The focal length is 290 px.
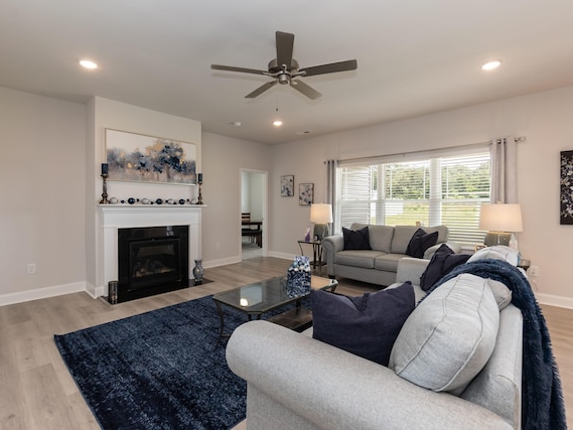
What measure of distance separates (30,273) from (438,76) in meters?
5.54

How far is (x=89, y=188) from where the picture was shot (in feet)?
13.2

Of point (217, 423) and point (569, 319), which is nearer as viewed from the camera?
point (217, 423)

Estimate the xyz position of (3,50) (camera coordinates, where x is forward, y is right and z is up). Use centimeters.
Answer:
(269, -263, 152)

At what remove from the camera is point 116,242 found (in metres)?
3.94

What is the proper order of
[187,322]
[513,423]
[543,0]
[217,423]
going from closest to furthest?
[513,423] < [217,423] < [543,0] < [187,322]

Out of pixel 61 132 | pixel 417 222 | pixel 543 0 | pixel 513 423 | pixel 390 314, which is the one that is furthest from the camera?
pixel 417 222

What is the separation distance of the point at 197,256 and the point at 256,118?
97.9 inches

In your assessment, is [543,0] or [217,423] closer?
[217,423]

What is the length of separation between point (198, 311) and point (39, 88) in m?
3.34

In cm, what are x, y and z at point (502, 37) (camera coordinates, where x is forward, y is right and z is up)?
(249, 183, 151)

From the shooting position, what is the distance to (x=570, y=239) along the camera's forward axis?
11.7 feet

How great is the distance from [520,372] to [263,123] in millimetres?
4774

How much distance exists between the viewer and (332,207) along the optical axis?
573cm

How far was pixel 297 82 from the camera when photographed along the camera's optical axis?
8.36 feet

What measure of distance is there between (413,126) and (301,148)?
2.35 m

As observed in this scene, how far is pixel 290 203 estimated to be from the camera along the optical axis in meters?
6.58

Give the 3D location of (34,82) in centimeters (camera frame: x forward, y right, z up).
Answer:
(337, -293, 154)

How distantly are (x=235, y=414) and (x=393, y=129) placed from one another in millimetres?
4713

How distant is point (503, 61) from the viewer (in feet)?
9.58

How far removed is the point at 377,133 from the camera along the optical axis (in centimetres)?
520

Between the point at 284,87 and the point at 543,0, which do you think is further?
the point at 284,87

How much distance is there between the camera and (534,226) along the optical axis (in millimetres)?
3785
